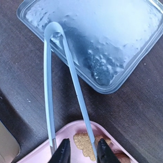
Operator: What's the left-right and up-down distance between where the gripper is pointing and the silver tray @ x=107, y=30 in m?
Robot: 0.033 to the right, 0.091 up
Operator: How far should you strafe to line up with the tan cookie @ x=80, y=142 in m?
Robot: 0.004 to the left
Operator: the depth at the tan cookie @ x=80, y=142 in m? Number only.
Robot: 0.130
